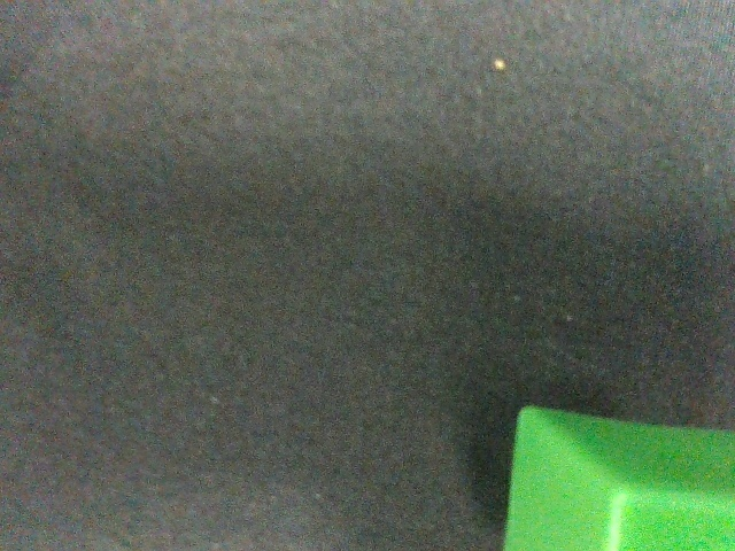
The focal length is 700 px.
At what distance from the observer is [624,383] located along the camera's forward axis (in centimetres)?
10.4

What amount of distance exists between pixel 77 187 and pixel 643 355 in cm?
8.7

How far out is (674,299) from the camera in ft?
0.340

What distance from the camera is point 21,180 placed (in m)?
0.105

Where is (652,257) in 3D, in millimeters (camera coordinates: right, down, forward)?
(42, -3, 104)

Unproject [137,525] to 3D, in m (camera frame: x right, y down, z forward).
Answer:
(-0.034, 0.037, 0.105)

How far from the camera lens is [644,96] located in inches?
4.08

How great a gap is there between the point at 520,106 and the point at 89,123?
6.4 centimetres

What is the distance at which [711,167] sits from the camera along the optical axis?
0.104m

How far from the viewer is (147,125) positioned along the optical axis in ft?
0.344

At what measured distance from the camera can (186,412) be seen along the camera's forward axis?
105 mm

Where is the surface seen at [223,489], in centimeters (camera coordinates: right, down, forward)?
(-2.2, 3.2, 10.5)

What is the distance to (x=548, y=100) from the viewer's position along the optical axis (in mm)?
104

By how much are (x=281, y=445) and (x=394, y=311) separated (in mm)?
26

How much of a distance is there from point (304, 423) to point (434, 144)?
0.046 metres

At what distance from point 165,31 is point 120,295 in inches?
1.58

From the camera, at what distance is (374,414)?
4.10 inches

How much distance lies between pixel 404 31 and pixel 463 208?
0.028 metres
